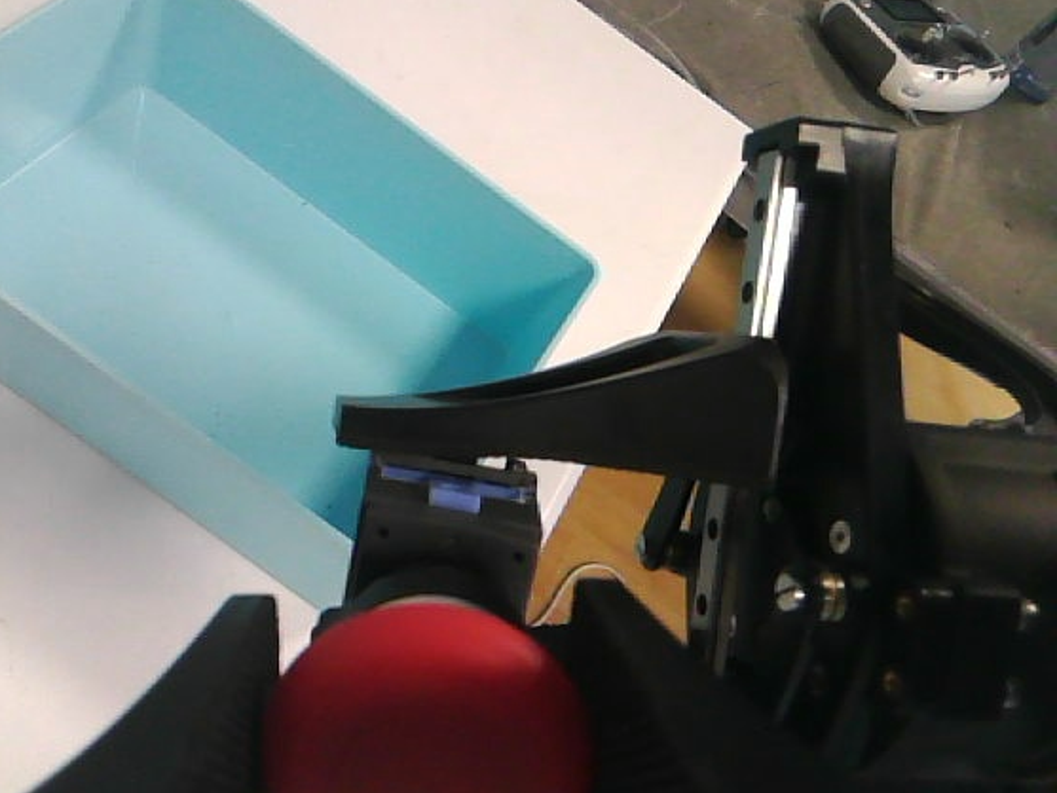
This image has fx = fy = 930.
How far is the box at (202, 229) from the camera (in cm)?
52.0
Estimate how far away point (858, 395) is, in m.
0.15
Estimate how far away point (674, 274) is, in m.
0.71
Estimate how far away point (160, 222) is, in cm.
55.4
